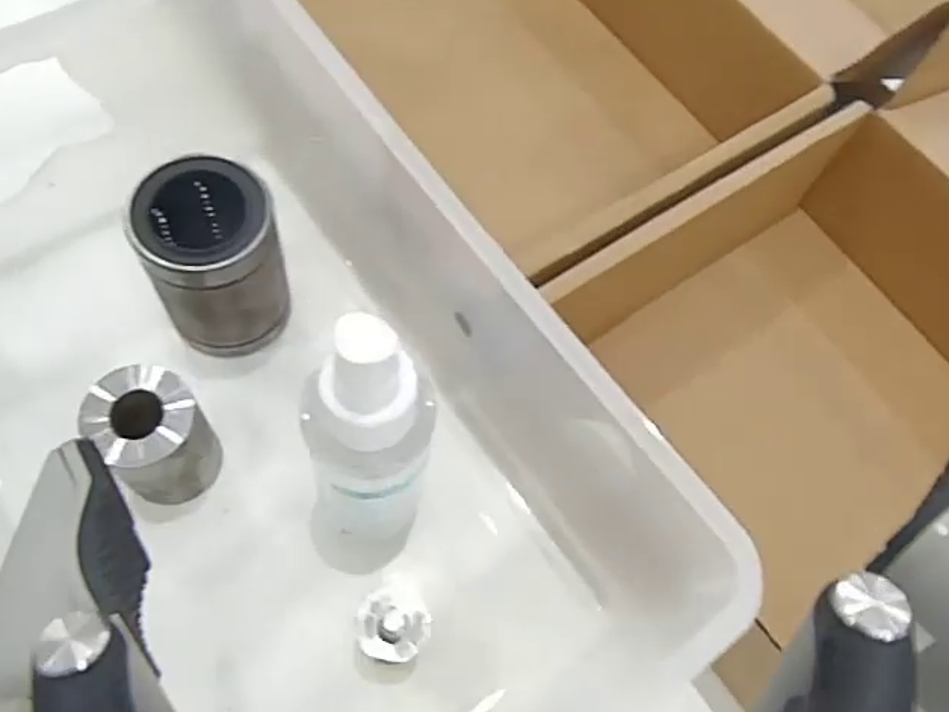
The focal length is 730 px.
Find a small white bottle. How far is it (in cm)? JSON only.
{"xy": [363, 448], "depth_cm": 20.1}
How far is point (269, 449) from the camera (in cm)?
30.0
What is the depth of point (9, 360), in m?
0.30
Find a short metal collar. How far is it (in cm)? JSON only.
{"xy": [148, 424], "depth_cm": 25.7}
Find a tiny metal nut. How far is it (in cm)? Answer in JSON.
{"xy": [389, 625], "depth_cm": 27.0}
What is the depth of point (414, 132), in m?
0.37
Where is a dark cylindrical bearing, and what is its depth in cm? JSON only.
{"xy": [212, 259], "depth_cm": 25.5}
